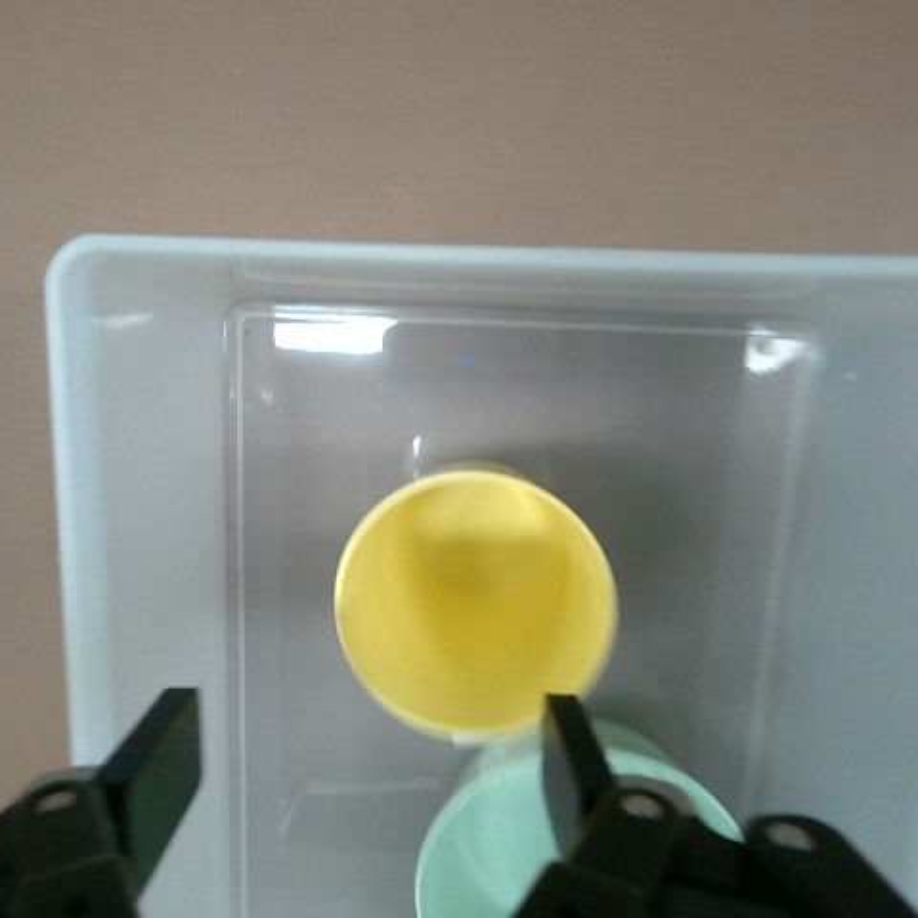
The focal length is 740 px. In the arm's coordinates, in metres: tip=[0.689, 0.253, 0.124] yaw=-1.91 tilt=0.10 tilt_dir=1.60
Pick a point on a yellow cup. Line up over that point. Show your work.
Yellow cup: at (475, 584)
Where the gripper would land: (413, 615)
Error right in the image: about 0.021 m
Error up in the image: about 0.001 m
Image right, in the arm's axes = (cos(yaw), sin(yaw)) = (cos(-1.91), sin(-1.91)) = (-0.333, -0.943)
Image up, in the arm's axes = (-sin(yaw), cos(yaw)) = (0.943, -0.333)
Move = error right * image right + error up * image up = 0.021 * (-0.333, -0.943) + 0.001 * (0.943, -0.333) = (-0.006, -0.020) m
New position = tip + move = (0.689, 0.253) + (-0.006, -0.020) = (0.683, 0.233) m
Length of the move = sqrt((-0.006)^2 + (-0.020)^2) = 0.021 m
Lined up before the move (within 0.02 m)? 0.021 >= 0.02, so no
